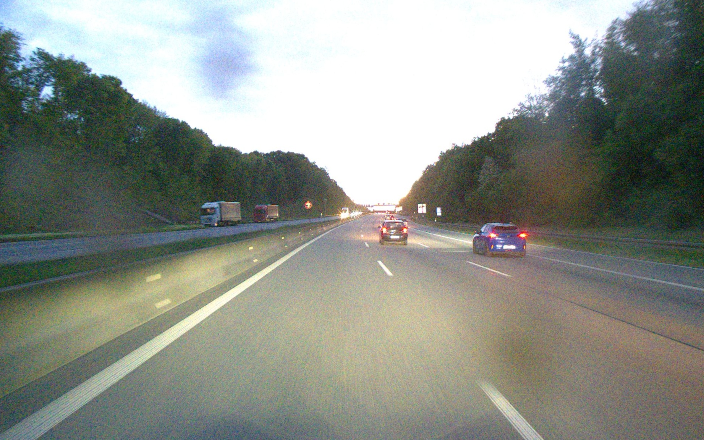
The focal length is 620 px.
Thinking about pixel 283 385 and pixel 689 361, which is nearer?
pixel 283 385

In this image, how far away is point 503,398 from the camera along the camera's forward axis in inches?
213

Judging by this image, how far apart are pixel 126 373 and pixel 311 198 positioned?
6113cm

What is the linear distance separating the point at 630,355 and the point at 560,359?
973mm

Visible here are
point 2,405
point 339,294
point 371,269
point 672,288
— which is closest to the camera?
point 2,405

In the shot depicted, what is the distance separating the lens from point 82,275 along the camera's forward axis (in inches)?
286

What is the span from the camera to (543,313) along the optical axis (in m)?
10.5

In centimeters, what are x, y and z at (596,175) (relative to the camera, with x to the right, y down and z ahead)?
(2362, -413, 5941)

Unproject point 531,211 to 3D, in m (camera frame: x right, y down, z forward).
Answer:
(21.14, -1.01, 72.50)

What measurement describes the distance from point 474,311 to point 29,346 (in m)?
7.02

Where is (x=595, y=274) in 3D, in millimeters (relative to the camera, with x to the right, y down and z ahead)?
(7198, 1544, 18176)

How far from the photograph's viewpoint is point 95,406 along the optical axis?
5.06 meters

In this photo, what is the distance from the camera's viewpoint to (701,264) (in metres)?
22.0

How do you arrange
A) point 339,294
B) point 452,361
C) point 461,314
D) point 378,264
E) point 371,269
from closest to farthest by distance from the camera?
point 452,361, point 461,314, point 339,294, point 371,269, point 378,264

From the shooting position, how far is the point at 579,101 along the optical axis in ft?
230

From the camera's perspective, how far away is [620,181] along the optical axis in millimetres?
53977

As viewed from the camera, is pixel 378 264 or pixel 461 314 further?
pixel 378 264

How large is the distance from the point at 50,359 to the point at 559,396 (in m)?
4.84

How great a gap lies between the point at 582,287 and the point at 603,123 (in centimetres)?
5691

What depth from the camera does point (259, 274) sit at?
17029 mm

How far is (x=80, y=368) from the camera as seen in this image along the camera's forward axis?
636 cm

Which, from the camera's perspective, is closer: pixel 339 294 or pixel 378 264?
pixel 339 294

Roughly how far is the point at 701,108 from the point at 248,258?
131ft
